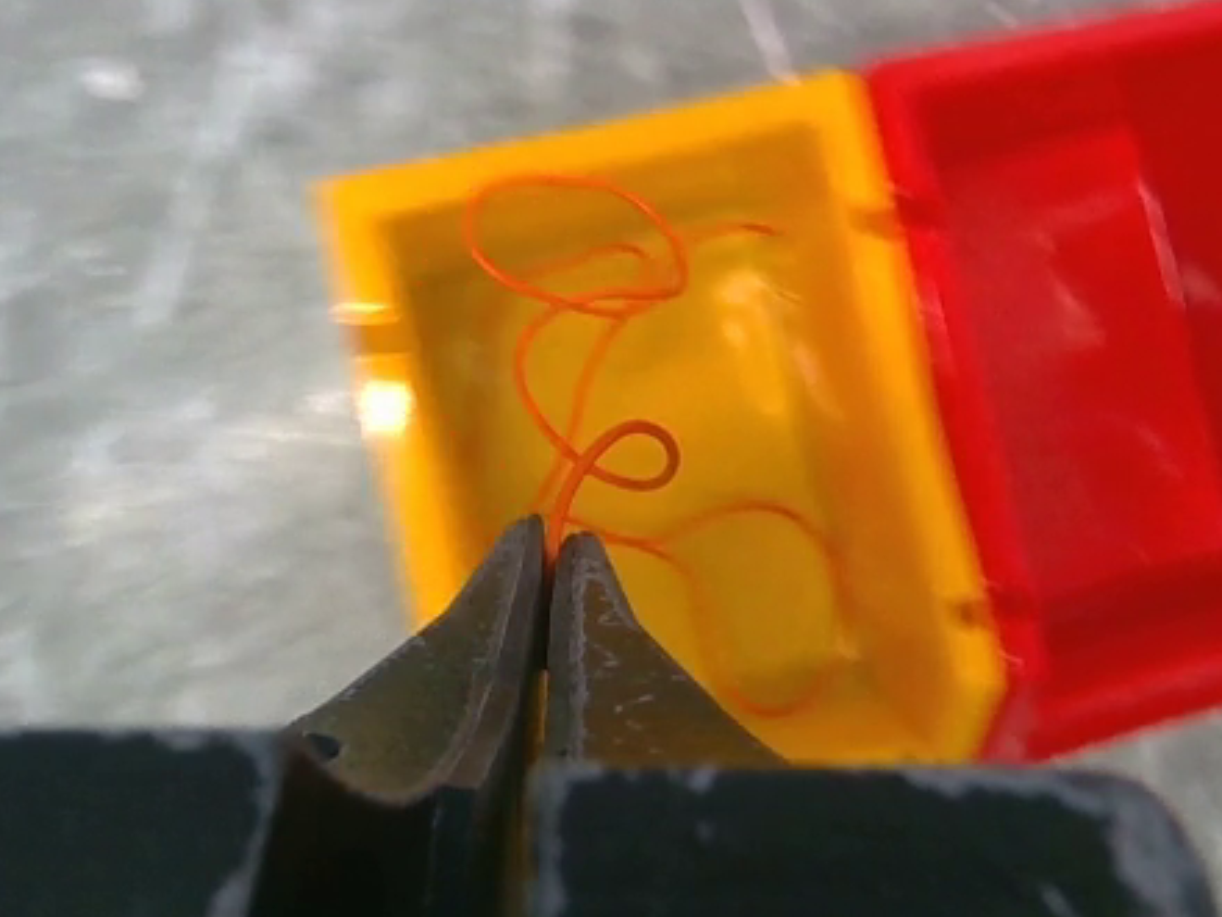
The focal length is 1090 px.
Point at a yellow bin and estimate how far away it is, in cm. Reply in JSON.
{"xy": [720, 262], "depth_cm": 31.1}
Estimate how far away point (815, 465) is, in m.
0.309
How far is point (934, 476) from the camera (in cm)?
23.8
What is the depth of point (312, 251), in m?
0.305
